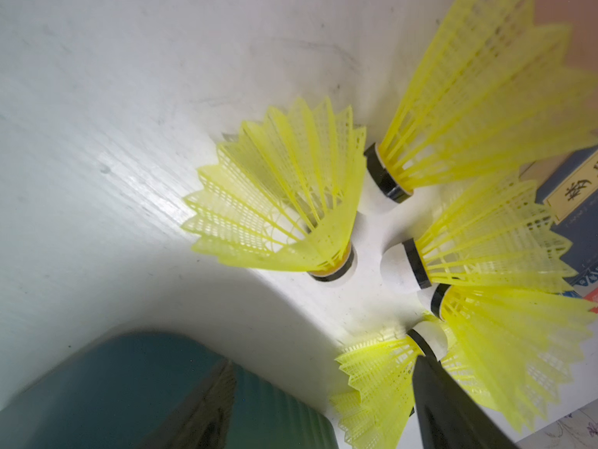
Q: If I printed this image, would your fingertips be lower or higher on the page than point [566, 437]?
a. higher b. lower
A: a
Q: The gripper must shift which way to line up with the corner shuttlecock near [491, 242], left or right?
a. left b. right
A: b
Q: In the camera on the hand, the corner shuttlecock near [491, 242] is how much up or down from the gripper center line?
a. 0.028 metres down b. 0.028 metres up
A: b
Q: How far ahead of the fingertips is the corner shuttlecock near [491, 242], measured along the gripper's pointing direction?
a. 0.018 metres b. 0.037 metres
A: b
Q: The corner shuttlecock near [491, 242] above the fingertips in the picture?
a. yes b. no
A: a
